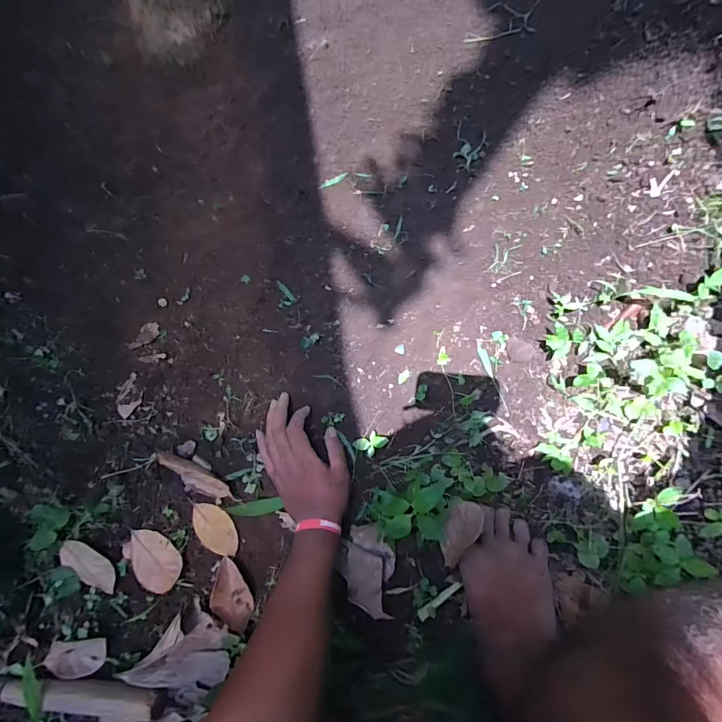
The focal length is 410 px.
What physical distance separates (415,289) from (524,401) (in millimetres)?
205

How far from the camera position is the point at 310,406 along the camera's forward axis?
56.6cm

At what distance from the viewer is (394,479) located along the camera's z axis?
0.544 meters

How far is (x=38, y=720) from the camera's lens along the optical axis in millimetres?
558

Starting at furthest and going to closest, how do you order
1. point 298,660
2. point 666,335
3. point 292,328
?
point 292,328 > point 666,335 > point 298,660

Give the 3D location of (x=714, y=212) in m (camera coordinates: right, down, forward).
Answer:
(0.393, -0.165, 0.453)

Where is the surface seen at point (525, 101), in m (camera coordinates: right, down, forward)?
(0.215, -0.338, 0.530)

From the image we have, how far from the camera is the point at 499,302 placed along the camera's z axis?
535mm

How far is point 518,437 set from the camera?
0.517 meters

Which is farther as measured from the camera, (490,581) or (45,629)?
(45,629)

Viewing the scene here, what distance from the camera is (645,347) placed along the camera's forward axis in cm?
48.1

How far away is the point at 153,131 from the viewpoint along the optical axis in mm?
624

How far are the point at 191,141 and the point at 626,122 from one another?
1.952 ft

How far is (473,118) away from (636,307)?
1.056 feet

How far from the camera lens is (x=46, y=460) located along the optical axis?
58.0 cm

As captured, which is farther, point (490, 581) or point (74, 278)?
point (74, 278)

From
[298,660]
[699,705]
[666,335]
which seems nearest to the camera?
[699,705]

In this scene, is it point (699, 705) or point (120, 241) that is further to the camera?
point (120, 241)

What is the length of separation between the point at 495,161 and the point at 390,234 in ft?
0.542

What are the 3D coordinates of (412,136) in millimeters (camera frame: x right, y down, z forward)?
(71, -312, 566)

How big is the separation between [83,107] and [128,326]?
349 millimetres

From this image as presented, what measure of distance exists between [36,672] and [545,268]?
2.936ft

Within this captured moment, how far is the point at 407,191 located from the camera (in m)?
0.573
